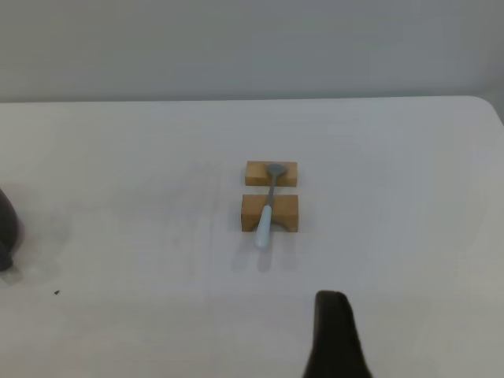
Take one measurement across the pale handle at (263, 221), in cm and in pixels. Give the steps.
Real size ≈ 4.4 cm
Opposite edges: (261, 248), (265, 206)
Apparent size = √((265 − 261)² + (248 − 206)²) = 42 px
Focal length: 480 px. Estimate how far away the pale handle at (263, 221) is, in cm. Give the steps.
Distance from the camera = focal length × real size / apparent size = 480 × 4.4 / 42 = 50.3 cm
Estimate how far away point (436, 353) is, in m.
0.411
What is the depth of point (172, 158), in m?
0.614
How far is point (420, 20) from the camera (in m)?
0.641
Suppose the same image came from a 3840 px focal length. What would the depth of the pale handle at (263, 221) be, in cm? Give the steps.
Distance from the camera = focal length × real size / apparent size = 3840 × 4.4 / 42 = 402.3 cm
